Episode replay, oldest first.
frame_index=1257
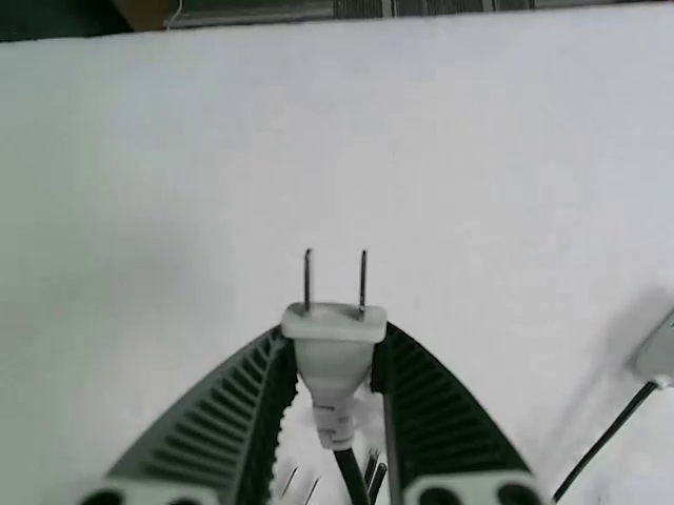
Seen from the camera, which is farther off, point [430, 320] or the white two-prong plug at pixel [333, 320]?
point [430, 320]
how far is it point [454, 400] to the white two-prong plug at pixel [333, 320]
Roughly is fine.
3 centimetres
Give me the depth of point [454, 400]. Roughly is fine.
10 centimetres
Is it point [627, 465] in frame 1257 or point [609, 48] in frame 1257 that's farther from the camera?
point [609, 48] in frame 1257
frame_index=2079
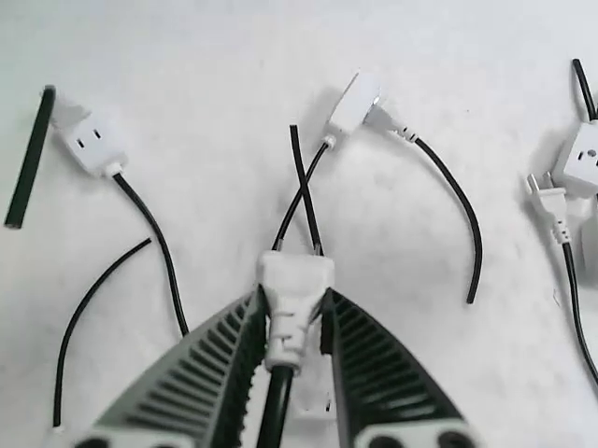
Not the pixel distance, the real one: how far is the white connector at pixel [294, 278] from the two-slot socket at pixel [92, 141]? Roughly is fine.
20 centimetres
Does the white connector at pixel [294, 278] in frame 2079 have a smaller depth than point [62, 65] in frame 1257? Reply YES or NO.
YES
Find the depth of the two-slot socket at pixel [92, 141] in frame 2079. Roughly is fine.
27 centimetres
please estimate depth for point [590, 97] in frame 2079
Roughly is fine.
31 centimetres
